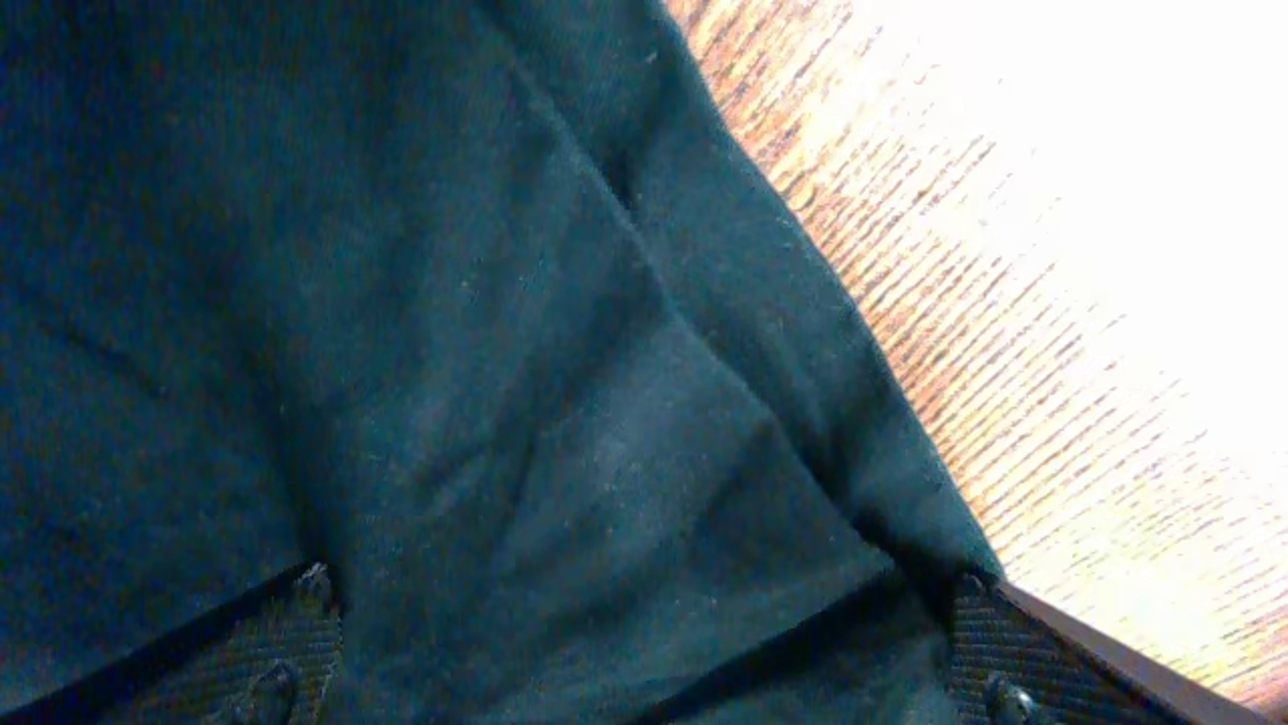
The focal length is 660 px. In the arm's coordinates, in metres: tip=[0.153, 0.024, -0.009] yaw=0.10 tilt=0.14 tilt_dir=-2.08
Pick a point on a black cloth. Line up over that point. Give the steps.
Black cloth: pixel (435, 339)
Spot straight below the gripper: (638, 589)
Error right in the image: about -0.024 m
Error up in the image: about 0.041 m
Image right, in the arm's axes = (cos(yaw), sin(yaw)) = (cos(0.10), sin(0.10)) = (0.995, 0.100)
Image up, in the arm's axes = (-sin(yaw), cos(yaw)) = (-0.100, 0.995)
Move = error right * image right + error up * image up = -0.024 * (0.995, 0.100) + 0.041 * (-0.100, 0.995) = (-0.028, 0.038) m
New position = tip + move = (0.153, 0.024) + (-0.028, 0.038) = (0.125, 0.062) m
Length of the move = sqrt((-0.028)^2 + 0.038^2) = 0.047 m
Lined up already (within 0.02 m)? 0.047 >= 0.02, so no
